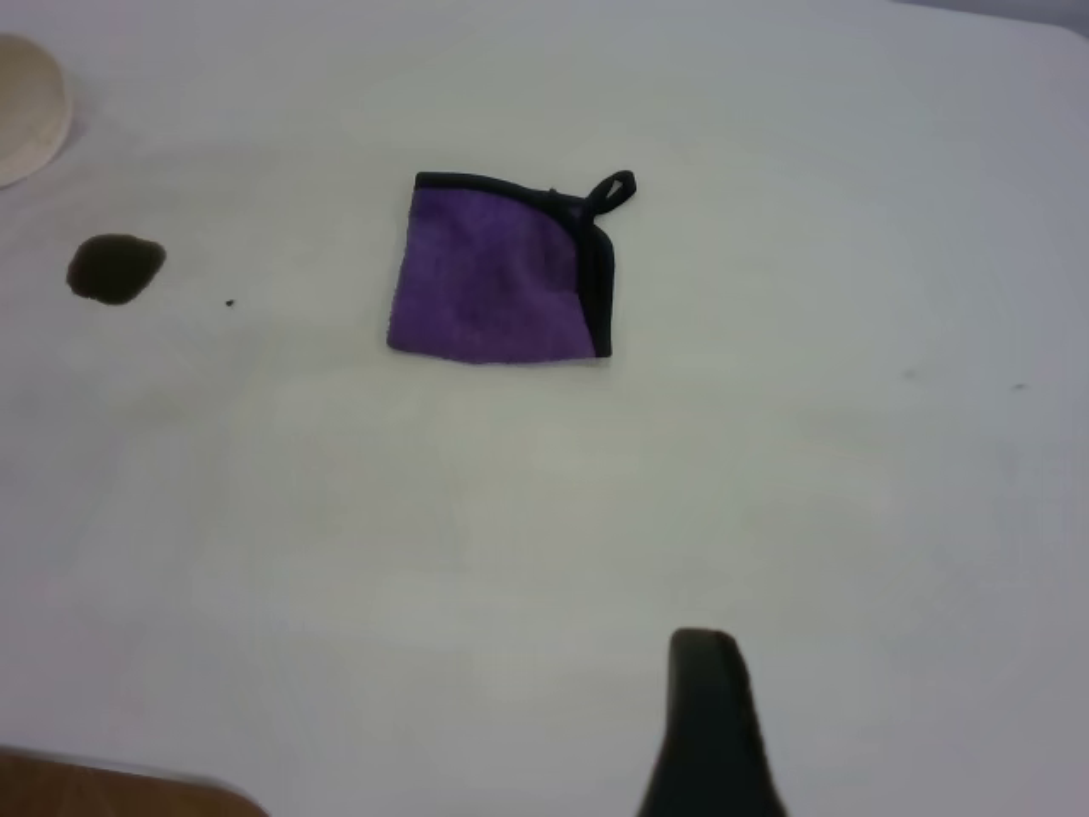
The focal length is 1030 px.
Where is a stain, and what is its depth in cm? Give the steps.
Location: (118, 266)
Edge pixels: (74, 256), (152, 280)
Apparent size = √((152 - 74)² + (280 - 256)²) = 82 px
Physical size ≈ 4.7 cm
Depth = focal length · physical size / apparent size = 1030 · 4.7 / 82 = 59.0 cm
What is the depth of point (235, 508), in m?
0.508
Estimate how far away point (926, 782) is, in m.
0.456
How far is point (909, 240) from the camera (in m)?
0.617
